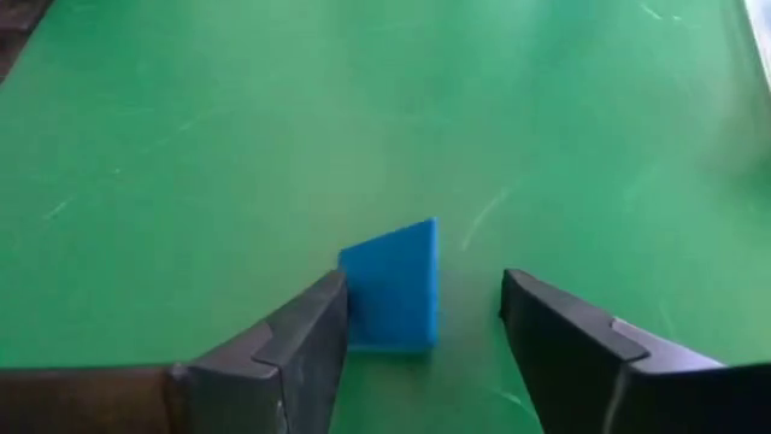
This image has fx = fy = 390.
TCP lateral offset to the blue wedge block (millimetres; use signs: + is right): -11
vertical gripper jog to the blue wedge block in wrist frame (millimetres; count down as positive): -3
